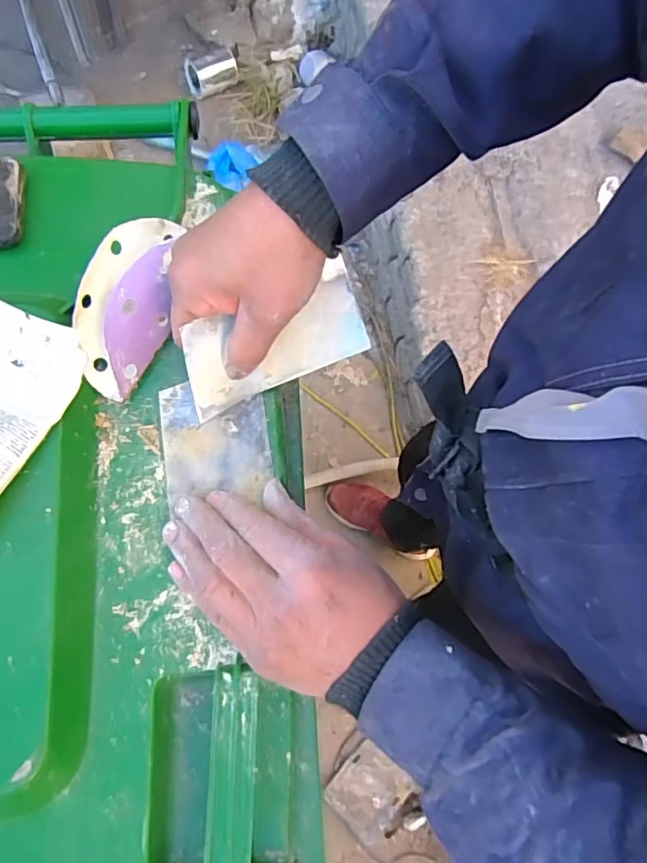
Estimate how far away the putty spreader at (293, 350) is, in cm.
38.9
